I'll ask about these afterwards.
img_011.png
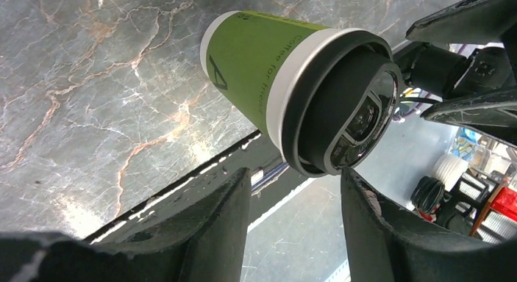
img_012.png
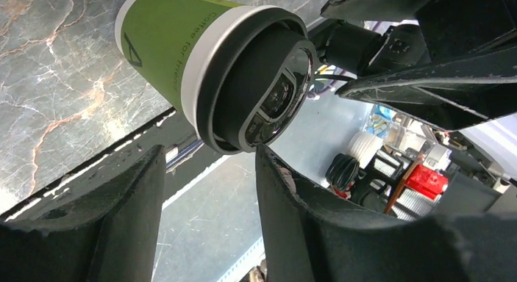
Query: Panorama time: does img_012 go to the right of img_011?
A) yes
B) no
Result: A) yes
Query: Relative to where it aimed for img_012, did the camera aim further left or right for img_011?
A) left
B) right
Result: A) left
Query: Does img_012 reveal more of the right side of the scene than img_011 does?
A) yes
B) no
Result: A) yes
